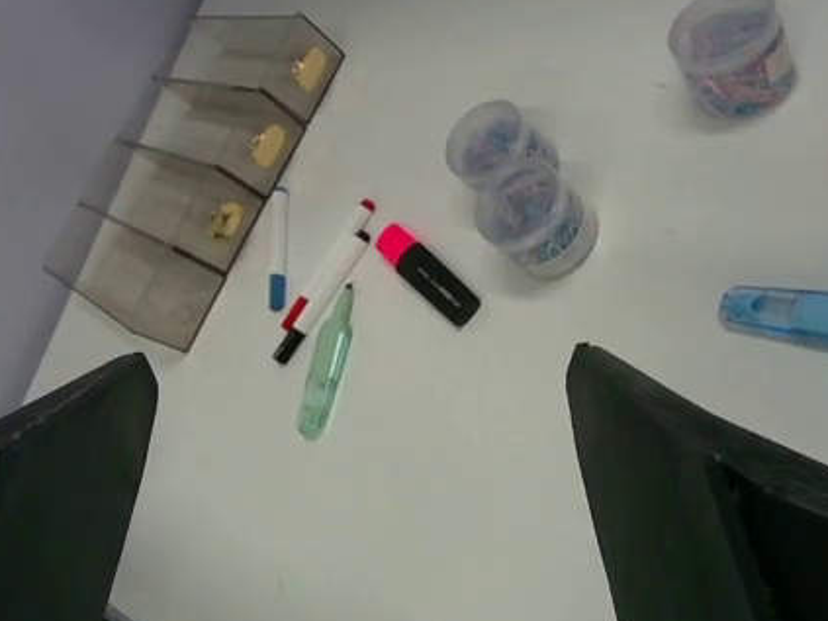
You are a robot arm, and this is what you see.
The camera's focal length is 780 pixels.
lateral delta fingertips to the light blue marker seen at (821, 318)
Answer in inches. It comes to 8.4in right.
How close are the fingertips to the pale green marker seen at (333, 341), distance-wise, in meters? It's 0.422m.
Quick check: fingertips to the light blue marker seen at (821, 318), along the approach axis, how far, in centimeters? Approximately 13.4cm.
